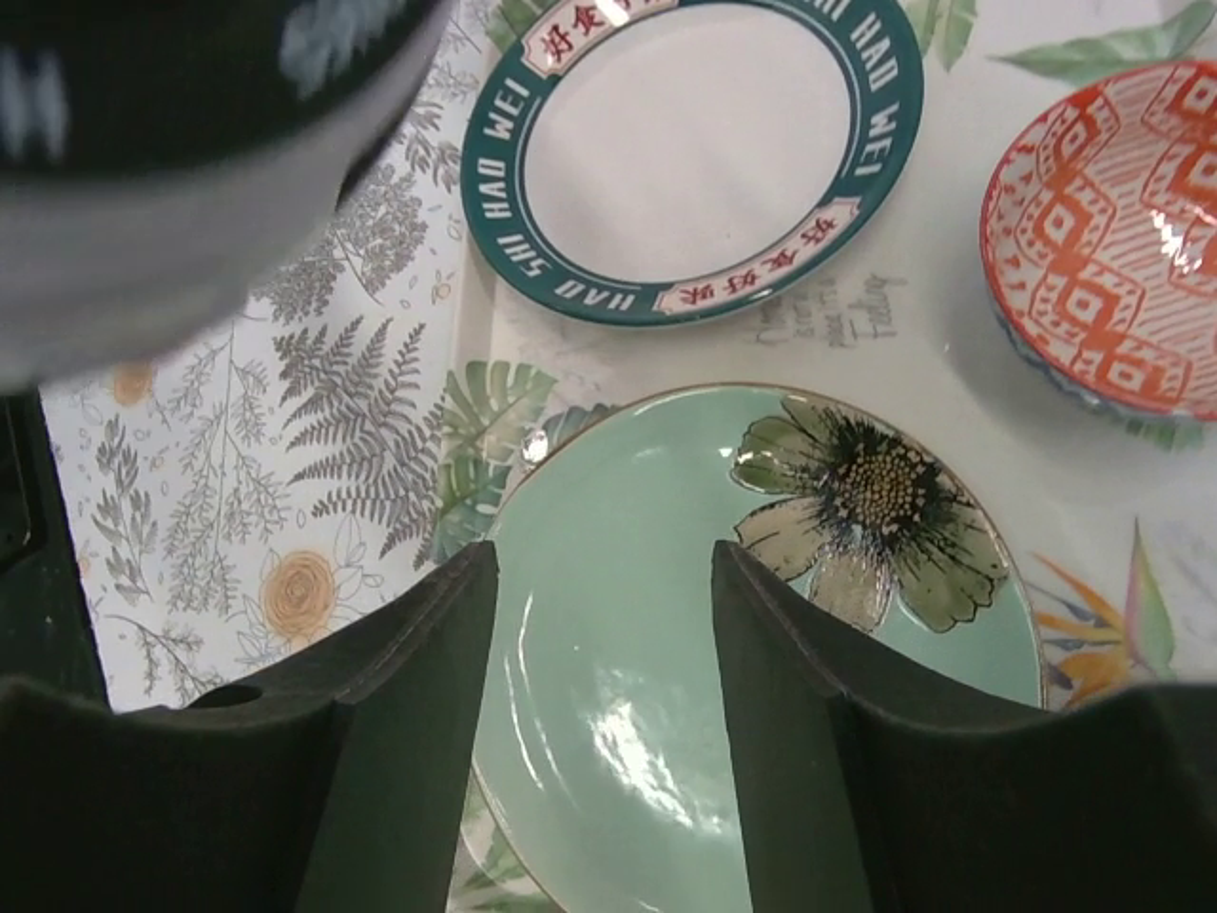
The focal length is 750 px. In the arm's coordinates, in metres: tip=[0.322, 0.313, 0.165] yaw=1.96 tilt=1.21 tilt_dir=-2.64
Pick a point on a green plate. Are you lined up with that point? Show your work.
Green plate: at (601, 765)
Spot straight below the gripper: (715, 631)
Offset right in the image ≈ -0.041 m
Offset up in the image ≈ -0.047 m
Image right, in the arm's axes = (cos(yaw), sin(yaw)) = (cos(1.96), sin(1.96)) = (-0.379, 0.925)
Image up, in the arm's axes = (-sin(yaw), cos(yaw)) = (-0.925, -0.379)
Move = offset right · image right + offset up · image up = -0.041 · (-0.379, 0.925) + (-0.047) · (-0.925, -0.379) = (0.059, -0.020) m
Goal = tip + move = (0.322, 0.313) + (0.059, -0.020) = (0.381, 0.293) m
Distance to move = √(0.059² + (-0.020)²) = 0.062 m
Lined up (within 0.02 m)? 0.062 ≥ 0.02, so no
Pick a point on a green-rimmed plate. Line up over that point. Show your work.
Green-rimmed plate: at (674, 156)
Spot straight below the gripper: (715, 631)
Offset right in the image ≈ -0.008 m
Offset up in the image ≈ 0.207 m
Image right, in the arm's axes = (cos(yaw), sin(yaw)) = (cos(1.96), sin(1.96)) = (-0.379, 0.925)
Image up, in the arm's axes = (-sin(yaw), cos(yaw)) = (-0.925, -0.379)
Move = offset right · image right + offset up · image up = -0.008 · (-0.379, 0.925) + 0.207 · (-0.925, -0.379) = (-0.188, -0.086) m
Goal = tip + move = (0.322, 0.313) + (-0.188, -0.086) = (0.134, 0.227) m
Distance to move = √((-0.188)² + (-0.086)²) = 0.207 m
Lined up already (within 0.02 m)? 0.207 ≥ 0.02, so no
